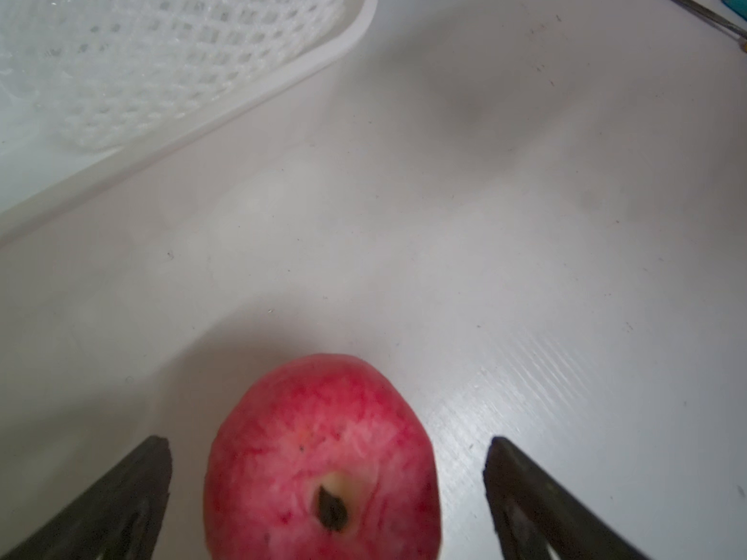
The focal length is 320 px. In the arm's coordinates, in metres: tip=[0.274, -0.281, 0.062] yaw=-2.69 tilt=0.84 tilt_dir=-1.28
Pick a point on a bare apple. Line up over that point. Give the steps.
Bare apple: at (318, 481)
Spot straight below the gripper: (328, 451)
Offset right in the image ≈ -0.005 m
Offset up in the image ≈ -0.004 m
Image right, in the arm's axes = (cos(yaw), sin(yaw)) = (cos(-2.69), sin(-2.69)) = (-0.900, -0.436)
Image up, in the arm's axes = (-sin(yaw), cos(yaw)) = (0.436, -0.900)
Move = offset right * image right + offset up * image up = -0.005 * (-0.900, -0.436) + (-0.004) * (0.436, -0.900) = (0.003, 0.006) m
New position = tip + move = (0.274, -0.281) + (0.003, 0.006) = (0.277, -0.275) m
Length of the move = sqrt(0.003^2 + 0.006^2) = 0.007 m
Lined up already (within 0.02 m)? 0.007 < 0.02, so yes
